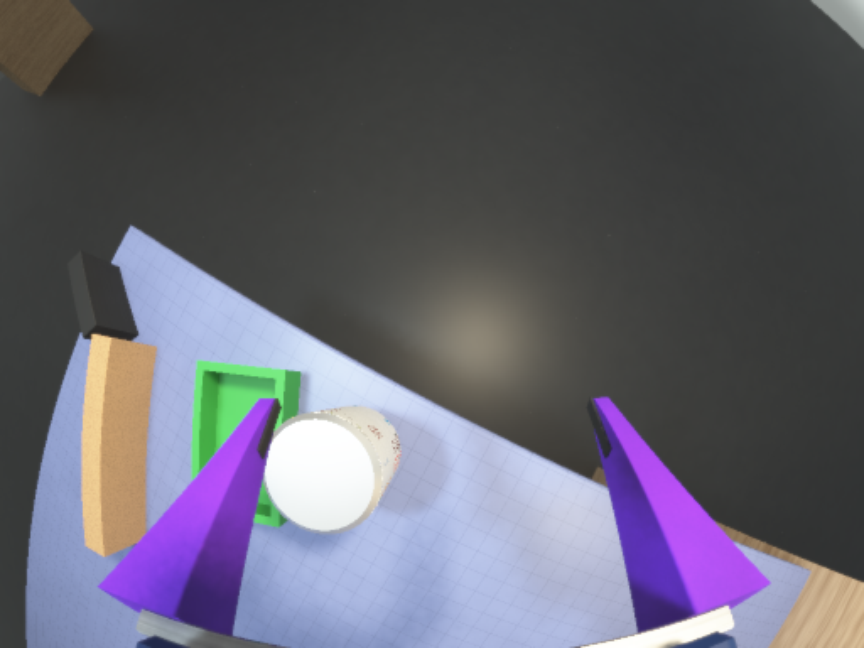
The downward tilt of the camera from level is 81 degrees.
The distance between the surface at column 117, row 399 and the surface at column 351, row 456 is 24.6 centimetres.
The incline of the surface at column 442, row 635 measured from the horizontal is 0 degrees.
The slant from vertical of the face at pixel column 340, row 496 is 90 degrees.
